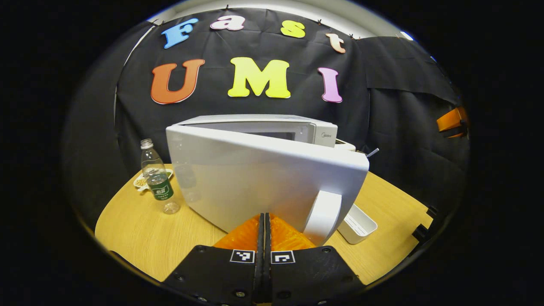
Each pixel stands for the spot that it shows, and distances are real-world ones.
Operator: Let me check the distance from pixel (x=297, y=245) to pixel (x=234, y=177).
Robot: Roughly 10.5 centimetres.
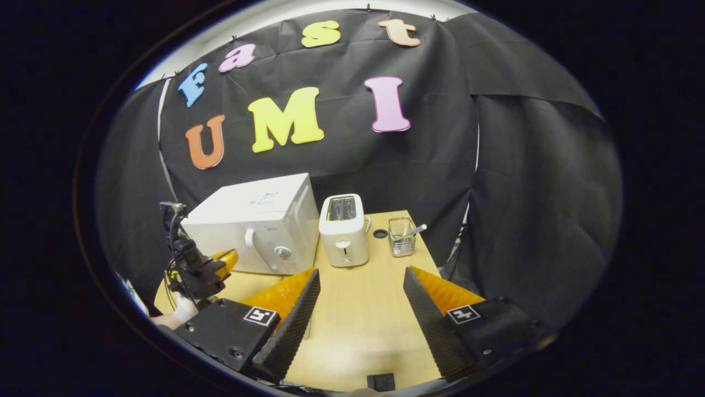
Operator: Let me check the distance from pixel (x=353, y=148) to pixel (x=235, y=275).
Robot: Roughly 74.7 centimetres.
